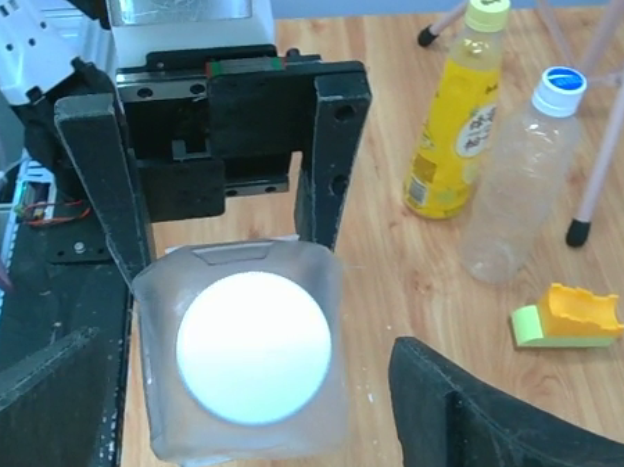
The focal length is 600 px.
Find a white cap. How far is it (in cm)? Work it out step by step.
Location: (253, 329)
Endpoints: (219, 416), (288, 279)
Apparent span = √((288 − 219)² + (416 − 279)²) = 153 px
Real span ≈ 3.8 cm
Depth = focal length × real span / apparent span = 600 × 3.8 / 153 = 14.9 cm
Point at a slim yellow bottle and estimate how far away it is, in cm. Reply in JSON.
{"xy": [445, 165], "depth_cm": 53.7}
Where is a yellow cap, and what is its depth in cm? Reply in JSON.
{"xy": [486, 14], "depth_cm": 43.5}
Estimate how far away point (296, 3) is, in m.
0.783
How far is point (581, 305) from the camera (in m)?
0.492
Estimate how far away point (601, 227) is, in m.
0.595
